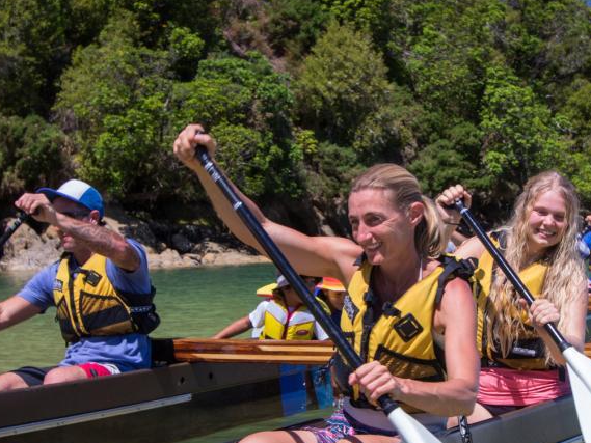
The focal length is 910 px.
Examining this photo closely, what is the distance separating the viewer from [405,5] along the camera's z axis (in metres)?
35.8

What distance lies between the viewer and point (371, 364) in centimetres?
277

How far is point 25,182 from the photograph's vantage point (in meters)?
28.3

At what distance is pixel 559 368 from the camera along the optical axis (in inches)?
168

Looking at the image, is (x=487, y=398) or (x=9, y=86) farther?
(x=9, y=86)

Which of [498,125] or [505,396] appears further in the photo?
[498,125]

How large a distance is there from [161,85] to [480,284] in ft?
78.4

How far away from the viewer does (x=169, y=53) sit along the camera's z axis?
91.4ft

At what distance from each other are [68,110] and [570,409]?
1003 inches

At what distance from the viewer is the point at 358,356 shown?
310cm

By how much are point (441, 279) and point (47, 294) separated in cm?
324

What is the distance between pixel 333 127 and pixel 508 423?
28.2 meters

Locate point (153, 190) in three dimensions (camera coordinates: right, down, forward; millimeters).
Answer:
(-4435, -965, 28675)

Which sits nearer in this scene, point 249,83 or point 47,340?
point 47,340

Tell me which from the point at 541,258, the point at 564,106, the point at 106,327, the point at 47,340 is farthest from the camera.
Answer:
the point at 564,106

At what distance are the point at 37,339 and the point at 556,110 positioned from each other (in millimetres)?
32083

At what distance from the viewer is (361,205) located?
9.70 ft

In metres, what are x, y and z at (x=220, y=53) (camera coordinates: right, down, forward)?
(-2.35, -5.34, 29.14)

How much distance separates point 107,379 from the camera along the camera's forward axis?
5.40 meters

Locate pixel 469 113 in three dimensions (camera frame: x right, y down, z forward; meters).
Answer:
(6.57, -4.06, 33.93)

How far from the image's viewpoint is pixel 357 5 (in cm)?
3396

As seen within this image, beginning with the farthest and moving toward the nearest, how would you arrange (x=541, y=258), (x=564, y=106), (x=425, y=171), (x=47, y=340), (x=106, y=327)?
(x=564, y=106) > (x=425, y=171) > (x=47, y=340) > (x=106, y=327) > (x=541, y=258)

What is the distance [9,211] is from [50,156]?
7.56ft
